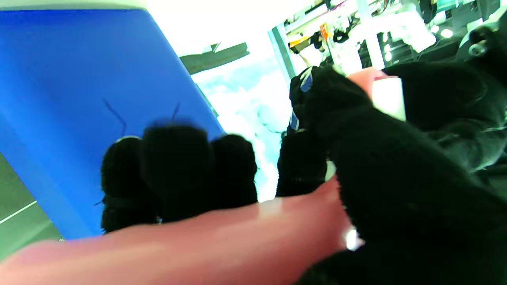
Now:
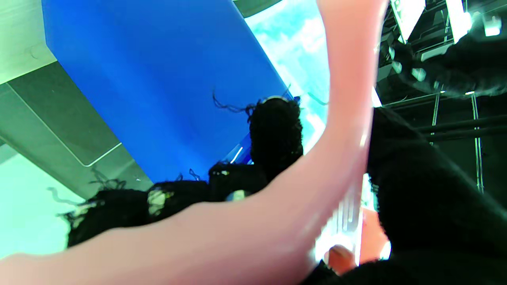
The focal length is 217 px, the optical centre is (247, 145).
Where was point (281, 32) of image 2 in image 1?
[239, 85]
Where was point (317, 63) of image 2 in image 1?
[272, 115]
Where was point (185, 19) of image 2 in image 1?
[124, 84]
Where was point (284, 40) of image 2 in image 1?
[242, 92]
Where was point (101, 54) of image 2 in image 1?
[10, 118]
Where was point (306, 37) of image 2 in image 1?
[263, 91]
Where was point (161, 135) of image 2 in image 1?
[76, 211]
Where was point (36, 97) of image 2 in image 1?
out of view
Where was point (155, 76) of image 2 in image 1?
[76, 144]
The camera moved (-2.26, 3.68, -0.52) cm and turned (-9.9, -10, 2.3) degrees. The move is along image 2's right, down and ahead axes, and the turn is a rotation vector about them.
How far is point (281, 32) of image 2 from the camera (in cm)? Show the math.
In image 1: (239, 85)
Lens distortion: small
Without the rotation = (239, 85) rotated by (9.9, 10, -2.3) degrees = (274, 41)
Shift in y = 41 - 32 = 9 px, too small to triangulate
Depth ~ 77.8 cm
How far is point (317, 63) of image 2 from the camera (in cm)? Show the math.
In image 1: (272, 115)
Lens distortion: small
Without the rotation = (272, 115) rotated by (9.9, 10, -2.3) degrees = (311, 72)
Shift in y = 72 - 63 = 9 px, too small to triangulate
Depth ~ 85.4 cm
